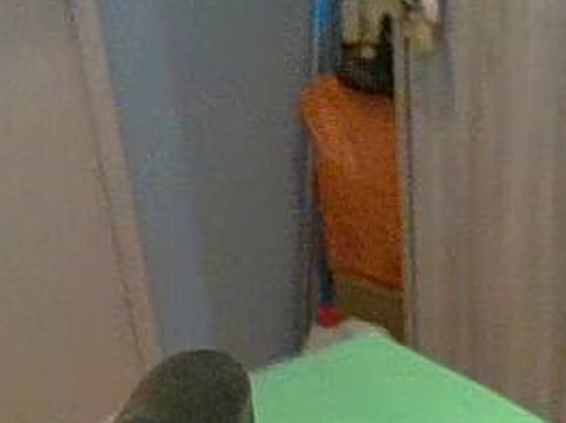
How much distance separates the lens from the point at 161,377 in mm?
94

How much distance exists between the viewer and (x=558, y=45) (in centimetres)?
91.1

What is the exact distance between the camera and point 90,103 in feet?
3.603

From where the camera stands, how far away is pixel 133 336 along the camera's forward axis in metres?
1.198

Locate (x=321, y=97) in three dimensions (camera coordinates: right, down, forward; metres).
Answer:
(0.057, -0.158, 1.253)

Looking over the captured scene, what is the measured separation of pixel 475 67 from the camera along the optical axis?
98.3 centimetres

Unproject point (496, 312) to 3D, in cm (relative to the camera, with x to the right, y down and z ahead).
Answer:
(26.4, 12.5, 105.2)

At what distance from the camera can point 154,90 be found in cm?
115.1

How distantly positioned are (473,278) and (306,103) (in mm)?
373

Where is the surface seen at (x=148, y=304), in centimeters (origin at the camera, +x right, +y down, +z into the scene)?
(-18.1, 12.8, 119.9)

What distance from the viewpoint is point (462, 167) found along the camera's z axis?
1030 millimetres

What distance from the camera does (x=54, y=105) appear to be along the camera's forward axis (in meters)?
1.070

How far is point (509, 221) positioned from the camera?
3.298 ft
